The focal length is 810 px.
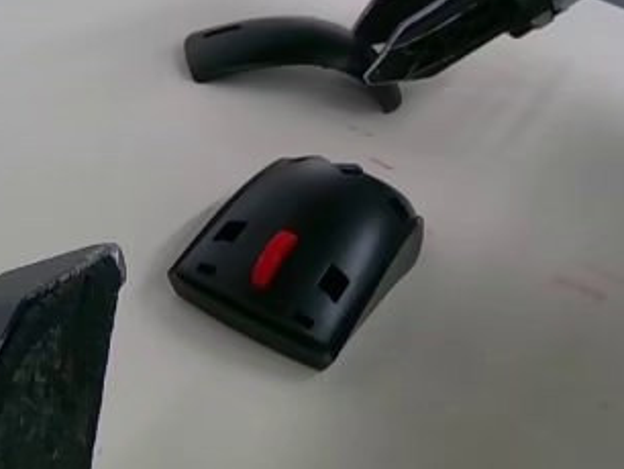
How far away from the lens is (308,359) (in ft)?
0.747

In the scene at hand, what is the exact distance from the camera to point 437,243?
30.3 cm

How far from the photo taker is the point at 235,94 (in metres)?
0.363

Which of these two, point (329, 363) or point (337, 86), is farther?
point (337, 86)

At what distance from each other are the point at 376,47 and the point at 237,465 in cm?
25.0

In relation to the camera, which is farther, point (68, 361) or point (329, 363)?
point (329, 363)

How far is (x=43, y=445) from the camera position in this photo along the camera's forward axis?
76 millimetres

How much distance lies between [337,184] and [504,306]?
0.243 ft

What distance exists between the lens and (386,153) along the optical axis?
13.86 inches

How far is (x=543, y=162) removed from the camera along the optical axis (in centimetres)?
39.0

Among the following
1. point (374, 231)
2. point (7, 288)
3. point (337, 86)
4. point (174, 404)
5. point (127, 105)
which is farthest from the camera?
point (337, 86)

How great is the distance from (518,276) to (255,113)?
0.445 ft

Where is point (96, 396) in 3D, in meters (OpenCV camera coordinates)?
(-0.025, 0.019, 0.094)

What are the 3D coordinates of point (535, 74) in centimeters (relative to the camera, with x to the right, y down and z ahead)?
(14.1, -10.1, 49.6)

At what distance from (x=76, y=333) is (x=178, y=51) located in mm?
322

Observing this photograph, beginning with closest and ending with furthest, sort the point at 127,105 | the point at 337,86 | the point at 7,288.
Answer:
the point at 7,288, the point at 127,105, the point at 337,86

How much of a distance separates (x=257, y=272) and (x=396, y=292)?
58mm

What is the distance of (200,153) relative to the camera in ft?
1.025

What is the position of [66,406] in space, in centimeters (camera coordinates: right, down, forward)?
(-2.5, 1.7, 8.2)

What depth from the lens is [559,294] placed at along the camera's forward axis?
29.5cm

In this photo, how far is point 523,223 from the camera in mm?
334

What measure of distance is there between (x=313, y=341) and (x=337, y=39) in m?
0.203
